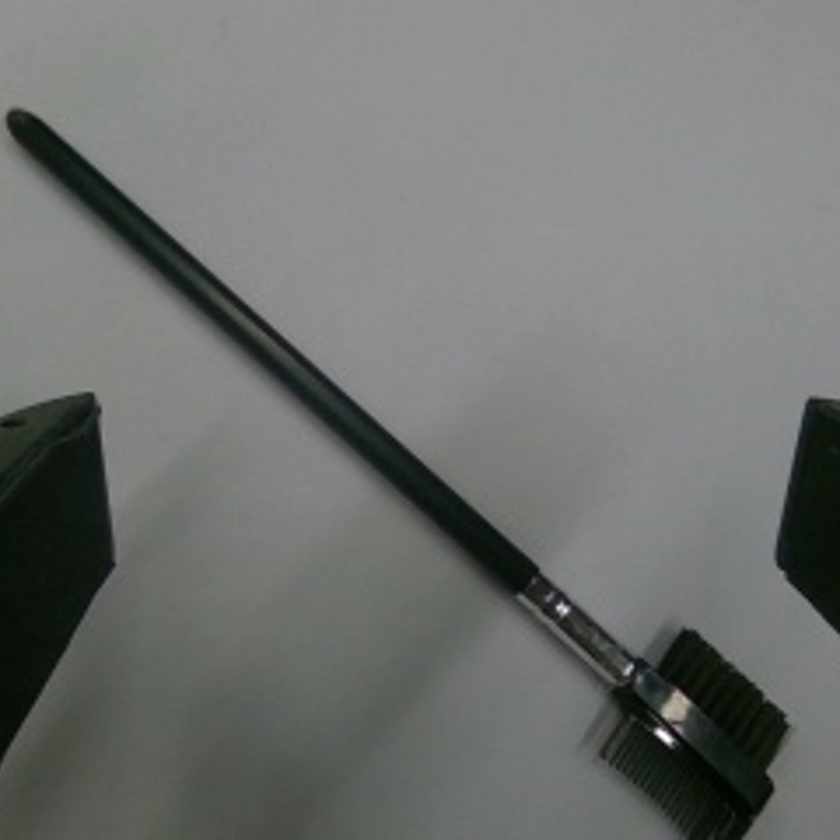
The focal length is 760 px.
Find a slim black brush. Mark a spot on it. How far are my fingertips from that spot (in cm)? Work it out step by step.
Where the fingertips would meet: at (432, 470), depth ≈ 11.4 cm
Slim black brush: at (694, 740), depth ≈ 11.3 cm
Ahead = object depth − fingertip depth = 11.3 − 11.4 = -0.1 cm
Right of the fingertips ≈ 3.9 cm
Down from the fingertips ≈ 4.0 cm
Straight-line distance = √(ahead² + right² + down²) = √((-0.1)² + 3.9² + 4.0²) = 5.6 cm
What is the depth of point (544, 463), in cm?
12.9
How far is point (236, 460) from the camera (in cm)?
12.0
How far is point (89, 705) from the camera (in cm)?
10.8
